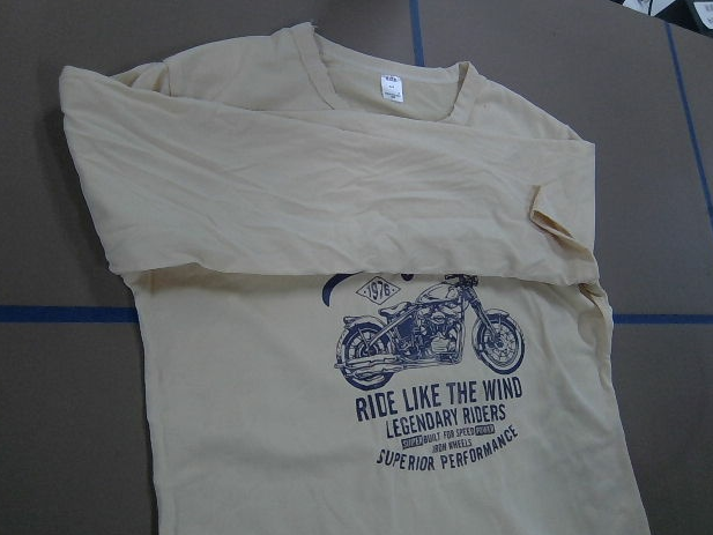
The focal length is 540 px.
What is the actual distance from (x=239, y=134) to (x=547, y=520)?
1.271 ft

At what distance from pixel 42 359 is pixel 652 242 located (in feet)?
1.90

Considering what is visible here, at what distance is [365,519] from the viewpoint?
36.2 cm

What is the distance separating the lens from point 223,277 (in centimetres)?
37.1

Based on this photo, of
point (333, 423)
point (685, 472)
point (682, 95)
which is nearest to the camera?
point (333, 423)

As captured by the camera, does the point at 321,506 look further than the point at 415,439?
No

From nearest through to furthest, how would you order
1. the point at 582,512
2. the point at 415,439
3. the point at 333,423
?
1. the point at 333,423
2. the point at 415,439
3. the point at 582,512

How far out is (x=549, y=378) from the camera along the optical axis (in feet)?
1.54

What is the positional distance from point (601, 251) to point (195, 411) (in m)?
0.42

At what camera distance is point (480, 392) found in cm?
43.2

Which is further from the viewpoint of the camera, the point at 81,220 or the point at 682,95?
the point at 682,95

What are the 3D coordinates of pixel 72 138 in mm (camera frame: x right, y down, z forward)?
(-182, -83, 344)

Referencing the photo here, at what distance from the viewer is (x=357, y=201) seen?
1.416 feet

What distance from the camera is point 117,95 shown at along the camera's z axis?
36.8 cm

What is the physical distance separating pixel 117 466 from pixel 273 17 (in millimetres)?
356

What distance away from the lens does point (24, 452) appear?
0.30 meters

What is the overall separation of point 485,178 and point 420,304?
0.487ft

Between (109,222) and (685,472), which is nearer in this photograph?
(109,222)

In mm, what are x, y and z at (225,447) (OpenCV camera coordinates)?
(-82, 114, 337)

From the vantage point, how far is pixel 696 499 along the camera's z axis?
0.51 metres

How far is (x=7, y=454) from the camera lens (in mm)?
292

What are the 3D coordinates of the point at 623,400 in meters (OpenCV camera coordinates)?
(0.251, 0.125, 0.504)

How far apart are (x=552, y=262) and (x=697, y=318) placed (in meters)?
0.21
